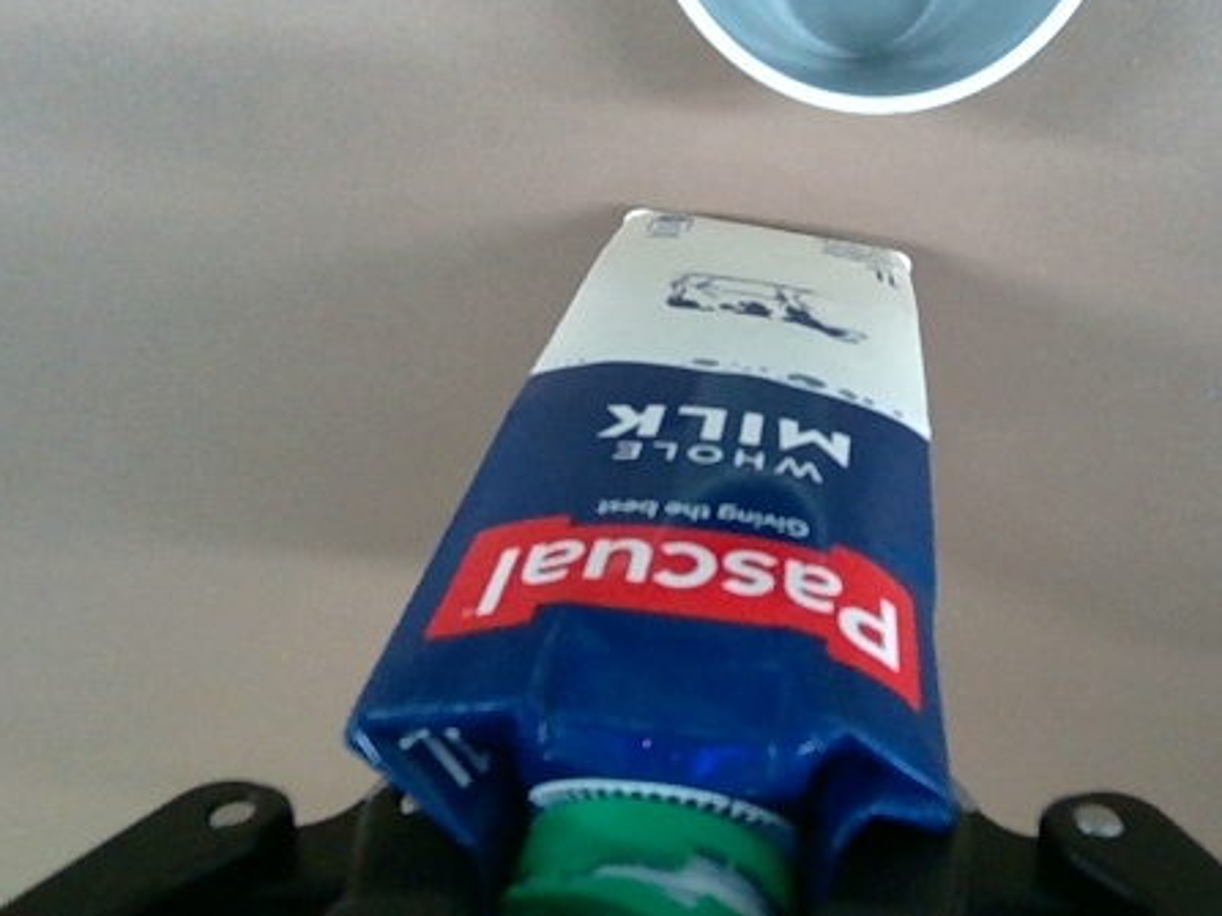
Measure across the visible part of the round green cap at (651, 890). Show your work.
Physical size ≈ 2.6 cm
Edge pixels: (507, 890), (794, 890)
Apparent size = 794 - 507 = 287 px
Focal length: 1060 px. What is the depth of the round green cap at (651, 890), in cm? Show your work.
Distance from the camera = focal length · physical size / apparent size = 1060 · 2.6 / 287 = 9.6 cm
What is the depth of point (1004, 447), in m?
0.304
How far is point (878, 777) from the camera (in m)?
0.100
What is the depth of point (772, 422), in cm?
14.9
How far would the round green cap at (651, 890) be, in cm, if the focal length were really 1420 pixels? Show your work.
Distance from the camera = focal length · physical size / apparent size = 1420 · 2.6 / 287 = 12.9 cm
